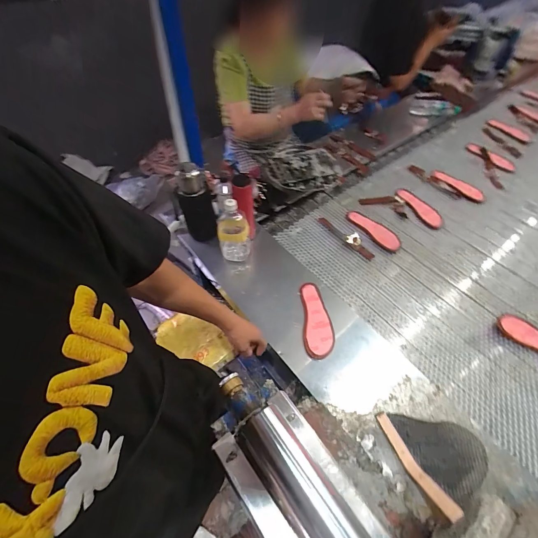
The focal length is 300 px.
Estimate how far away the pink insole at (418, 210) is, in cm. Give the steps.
Edges: (397, 189), (441, 226)
Physical span ≈ 21.6 cm
Span in the image = √((441 - 397)² + (226 - 189)²) = 57 px
Distance from the camera = focal length × physical span / span in the image = 300 × 21.6 / 57 = 113.7 cm
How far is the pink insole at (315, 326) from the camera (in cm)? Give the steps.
Edges: (314, 284), (319, 359)
Physical span ≈ 21.0 cm
Span in the image = √((319 - 314)² + (359 - 284)²) = 75 px
Distance from the camera = focal length × physical span / span in the image = 300 × 21.0 / 75 = 84.0 cm
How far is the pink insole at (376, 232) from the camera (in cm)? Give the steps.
Edges: (348, 212), (399, 248)
Physical span ≈ 22.3 cm
Span in the image = √((399 - 348)² + (248 - 212)²) = 62 px
Distance from the camera = focal length × physical span / span in the image = 300 × 22.3 / 62 = 107.9 cm
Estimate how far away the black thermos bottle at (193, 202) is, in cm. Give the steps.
Edges: (183, 162), (208, 241)
Physical span ≈ 26.1 cm
Span in the image = √((208 - 183)² + (241 - 162)²) = 83 px
Distance from the camera = focal length × physical span / span in the image = 300 × 26.1 / 83 = 94.3 cm
